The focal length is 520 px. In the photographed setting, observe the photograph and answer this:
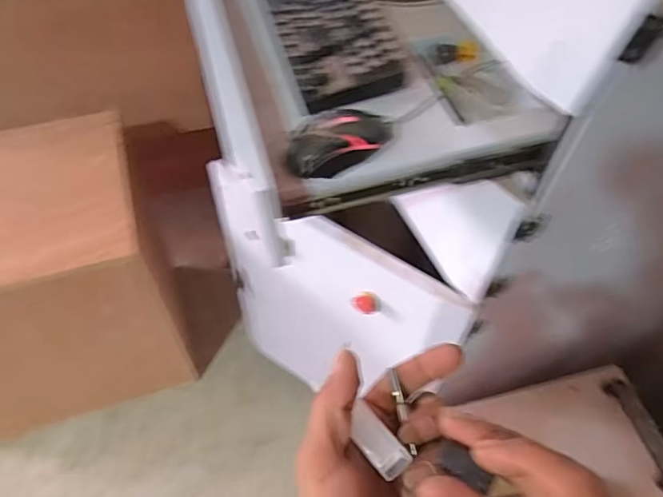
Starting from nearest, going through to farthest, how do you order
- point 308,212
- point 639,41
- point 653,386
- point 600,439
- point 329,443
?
point 329,443
point 639,41
point 308,212
point 600,439
point 653,386

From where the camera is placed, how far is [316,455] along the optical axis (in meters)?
0.282

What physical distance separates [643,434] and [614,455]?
66 millimetres

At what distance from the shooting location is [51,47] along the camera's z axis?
1533 mm

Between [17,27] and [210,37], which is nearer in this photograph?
[210,37]

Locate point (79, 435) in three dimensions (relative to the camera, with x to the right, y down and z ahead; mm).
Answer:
(-697, 519, 1428)

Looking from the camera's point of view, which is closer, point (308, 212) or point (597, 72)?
point (597, 72)

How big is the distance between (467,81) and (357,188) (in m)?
0.202

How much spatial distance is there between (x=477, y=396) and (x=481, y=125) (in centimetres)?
72.3

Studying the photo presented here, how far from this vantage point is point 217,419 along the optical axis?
142.9 cm

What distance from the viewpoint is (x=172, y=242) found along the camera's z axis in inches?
71.54

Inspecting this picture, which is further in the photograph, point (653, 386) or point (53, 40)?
point (53, 40)

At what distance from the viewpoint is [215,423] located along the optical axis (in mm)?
1426

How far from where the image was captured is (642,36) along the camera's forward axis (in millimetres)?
406

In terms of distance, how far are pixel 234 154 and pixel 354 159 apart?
120mm

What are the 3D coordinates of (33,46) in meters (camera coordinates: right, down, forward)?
(-0.872, -0.590, 1.509)

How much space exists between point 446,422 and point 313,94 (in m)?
0.385

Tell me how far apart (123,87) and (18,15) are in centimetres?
33.6

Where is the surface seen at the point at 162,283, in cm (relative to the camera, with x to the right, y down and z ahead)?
(-48.9, 10.1, 149.7)

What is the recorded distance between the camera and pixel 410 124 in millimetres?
545

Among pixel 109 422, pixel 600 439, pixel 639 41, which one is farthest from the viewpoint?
pixel 109 422

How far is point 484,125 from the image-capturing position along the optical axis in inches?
21.36

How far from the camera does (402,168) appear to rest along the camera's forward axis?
530mm
